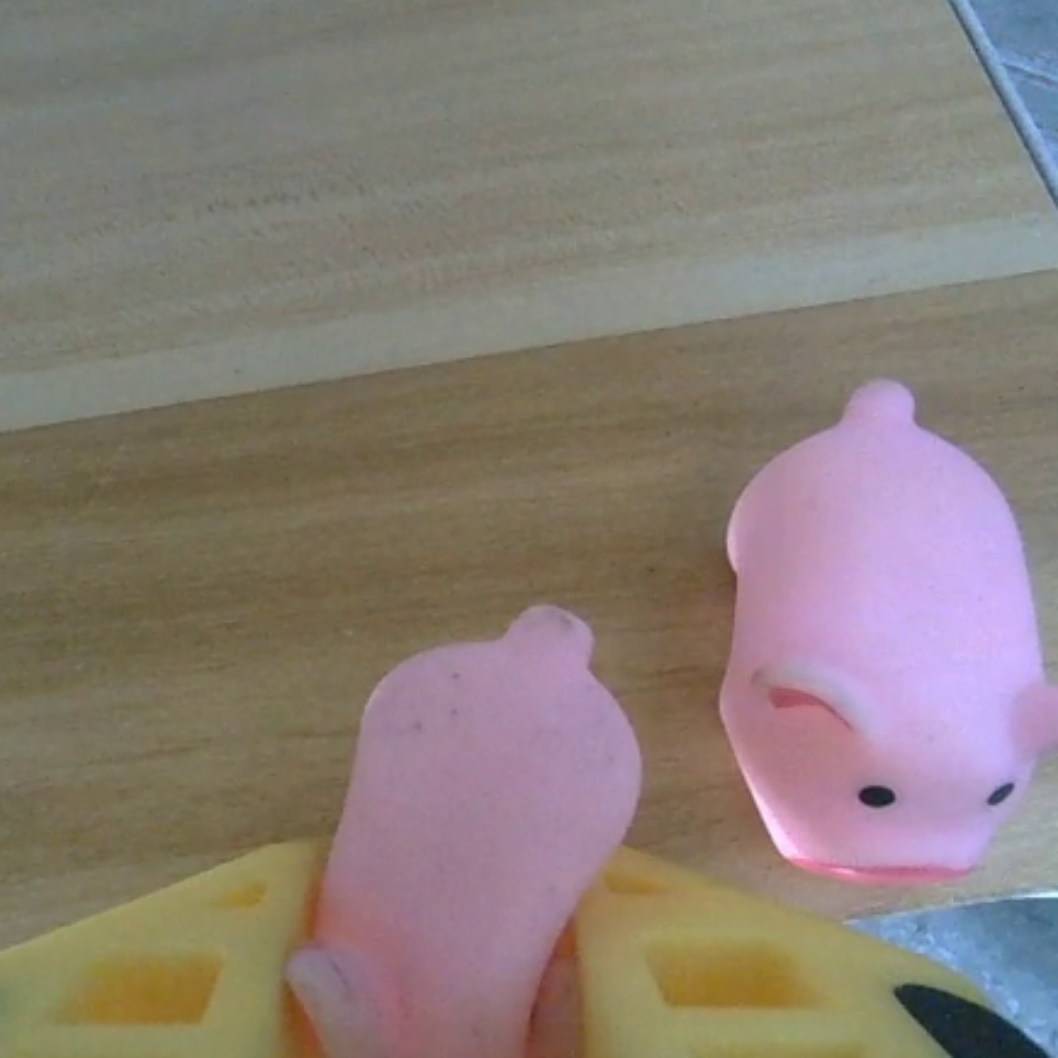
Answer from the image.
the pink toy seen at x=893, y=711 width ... 34 mm
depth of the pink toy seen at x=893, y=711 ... 85 mm
